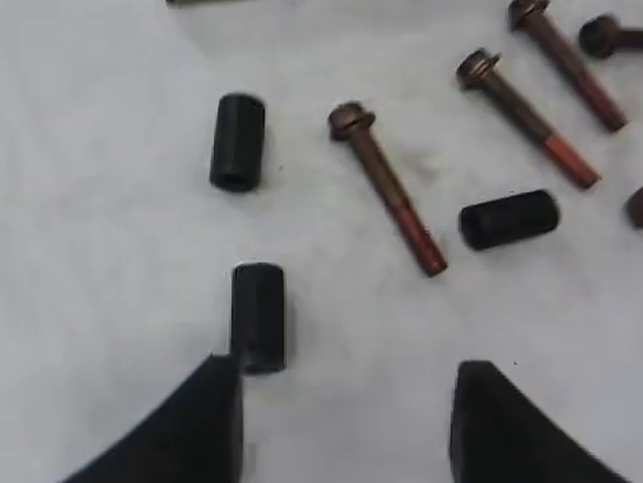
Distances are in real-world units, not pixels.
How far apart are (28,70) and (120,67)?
0.104ft

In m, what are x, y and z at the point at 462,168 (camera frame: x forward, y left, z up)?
(0.267, -0.057, 0.030)

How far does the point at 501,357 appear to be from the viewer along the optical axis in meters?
0.24

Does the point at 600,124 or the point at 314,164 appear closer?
the point at 314,164

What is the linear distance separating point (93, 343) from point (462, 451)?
0.452 feet

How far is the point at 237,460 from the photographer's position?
11.9 cm

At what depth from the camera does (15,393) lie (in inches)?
8.02

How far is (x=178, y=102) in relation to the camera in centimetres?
25.5

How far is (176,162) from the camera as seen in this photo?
0.24 metres

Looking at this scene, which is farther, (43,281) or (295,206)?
(295,206)

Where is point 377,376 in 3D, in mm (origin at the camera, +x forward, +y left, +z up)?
(226, -19, -46)

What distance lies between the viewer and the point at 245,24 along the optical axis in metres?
0.28

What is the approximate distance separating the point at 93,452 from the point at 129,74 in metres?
0.14

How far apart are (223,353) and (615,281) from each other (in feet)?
0.50

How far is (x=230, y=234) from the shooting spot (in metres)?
0.24

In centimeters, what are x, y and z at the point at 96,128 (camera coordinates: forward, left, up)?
(24.4, 8.2, 4.1)

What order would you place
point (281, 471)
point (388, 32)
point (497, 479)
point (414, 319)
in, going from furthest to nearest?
1. point (388, 32)
2. point (414, 319)
3. point (281, 471)
4. point (497, 479)

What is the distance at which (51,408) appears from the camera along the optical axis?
0.20 m

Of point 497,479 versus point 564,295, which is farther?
point 564,295

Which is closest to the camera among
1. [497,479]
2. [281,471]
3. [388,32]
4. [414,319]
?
[497,479]

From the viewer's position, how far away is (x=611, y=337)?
248 mm

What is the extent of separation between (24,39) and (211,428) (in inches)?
8.27

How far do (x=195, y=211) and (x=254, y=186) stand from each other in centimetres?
2.3
